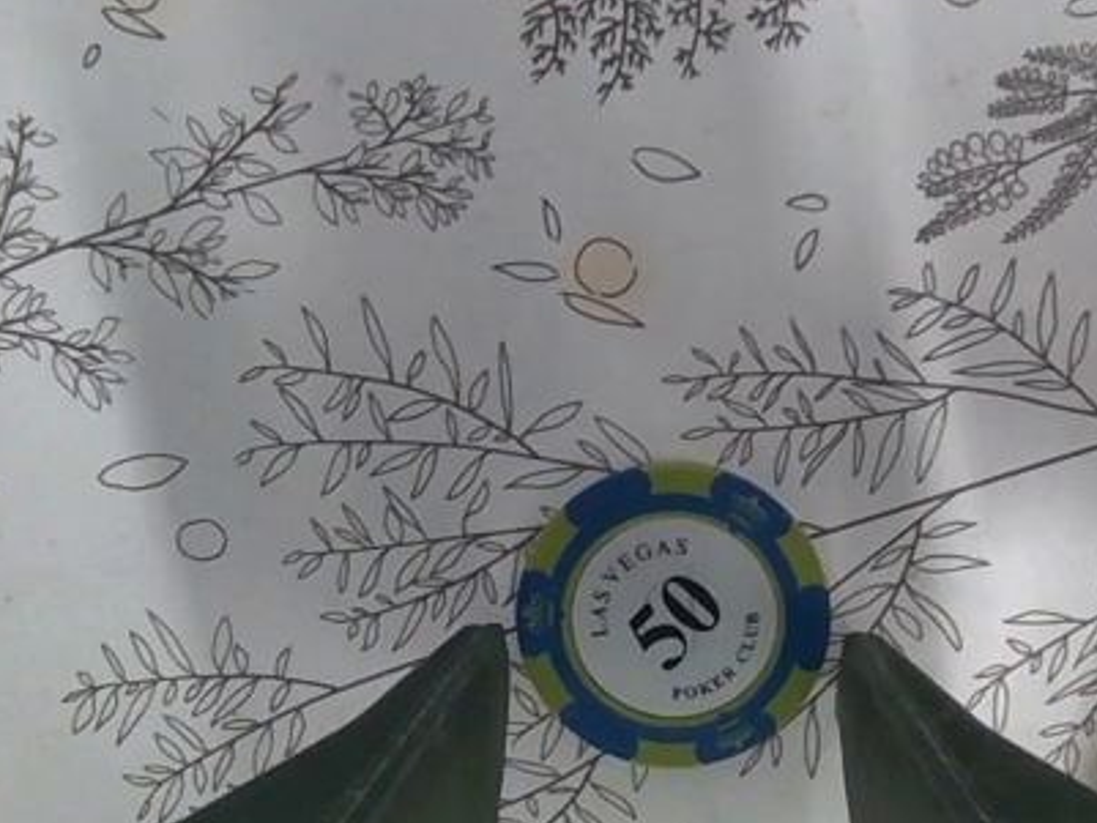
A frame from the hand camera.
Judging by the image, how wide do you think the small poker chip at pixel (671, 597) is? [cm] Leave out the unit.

3.9

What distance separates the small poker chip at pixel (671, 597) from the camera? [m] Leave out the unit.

0.150

